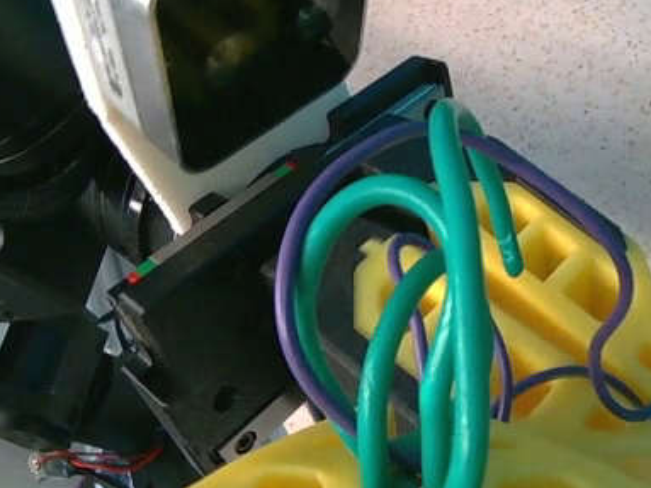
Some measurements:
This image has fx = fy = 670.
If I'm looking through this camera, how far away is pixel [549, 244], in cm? approximately 12.4 centimetres
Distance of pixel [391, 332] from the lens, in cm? approximately 7.0 centimetres
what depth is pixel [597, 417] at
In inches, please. approximately 4.1 inches
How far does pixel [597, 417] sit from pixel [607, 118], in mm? approximately 309 millimetres
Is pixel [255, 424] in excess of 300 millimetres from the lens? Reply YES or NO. NO
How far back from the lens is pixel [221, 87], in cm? approximately 11.4 centimetres
